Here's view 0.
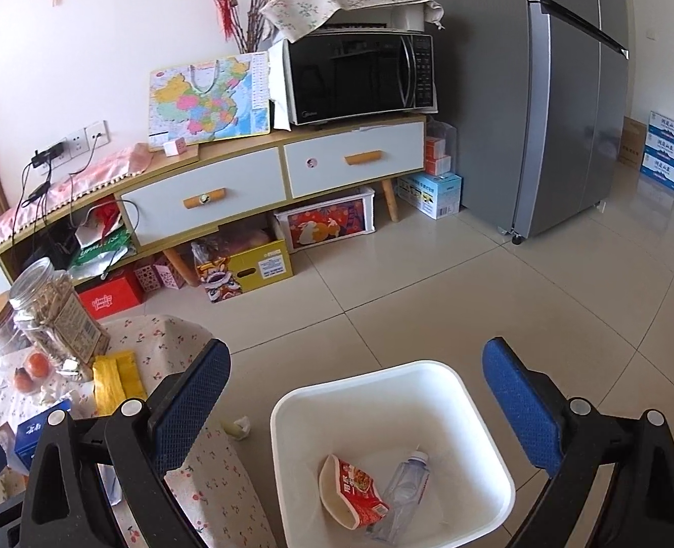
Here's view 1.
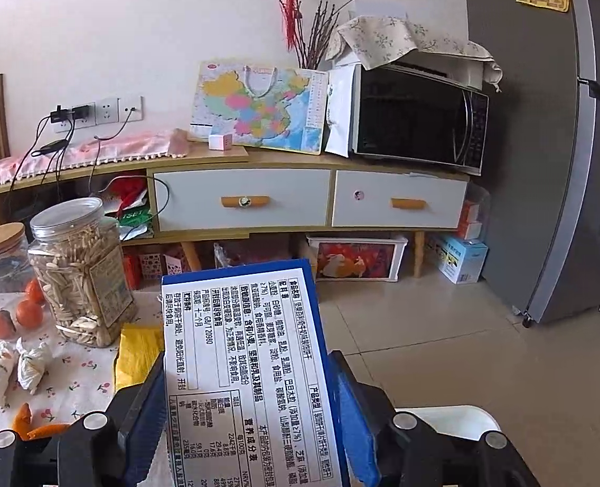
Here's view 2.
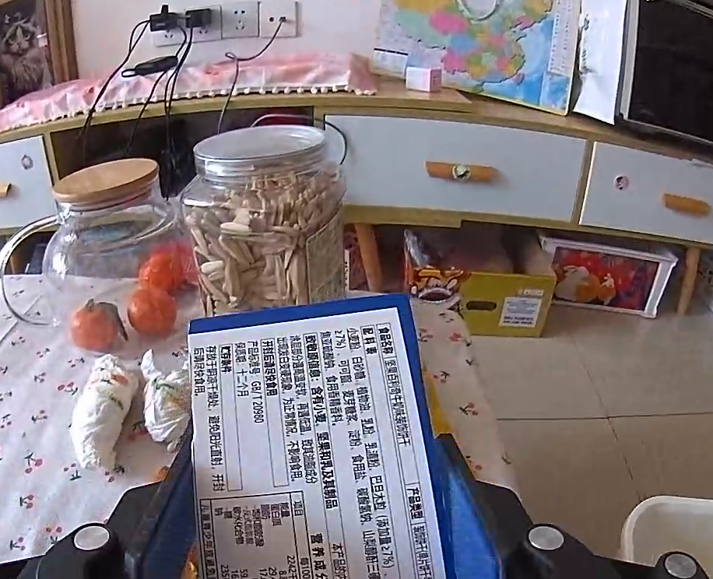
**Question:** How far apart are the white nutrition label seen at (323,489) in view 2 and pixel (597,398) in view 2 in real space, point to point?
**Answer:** About 80.3 cm.

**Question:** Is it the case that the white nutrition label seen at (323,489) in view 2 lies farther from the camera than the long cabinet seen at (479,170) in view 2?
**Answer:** No.

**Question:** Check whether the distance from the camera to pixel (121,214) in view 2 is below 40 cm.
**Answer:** Yes.

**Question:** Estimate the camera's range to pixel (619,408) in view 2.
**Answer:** About 73.5 cm.

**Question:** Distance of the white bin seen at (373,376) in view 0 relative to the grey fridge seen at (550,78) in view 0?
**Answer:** About 88.0 cm.

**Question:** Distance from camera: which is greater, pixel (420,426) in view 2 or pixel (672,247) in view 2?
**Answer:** Pixel (672,247) in view 2.

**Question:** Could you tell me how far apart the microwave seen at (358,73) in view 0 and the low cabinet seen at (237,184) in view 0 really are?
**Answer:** About 46.0 cm.

